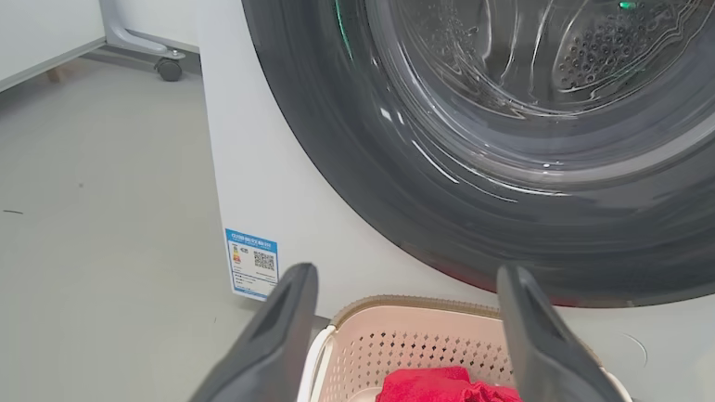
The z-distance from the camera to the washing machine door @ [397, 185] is 0.422 metres.
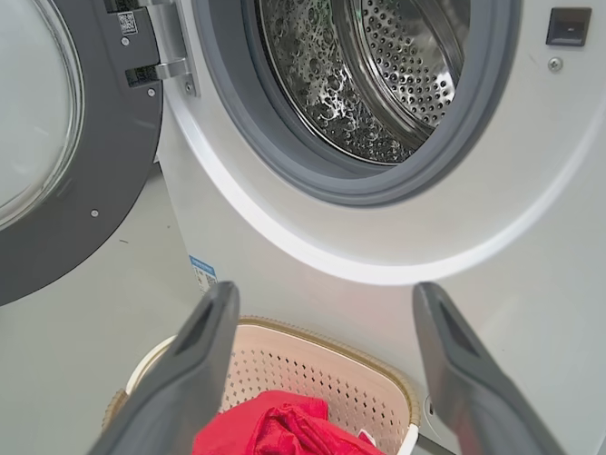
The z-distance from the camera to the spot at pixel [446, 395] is 0.084 metres.
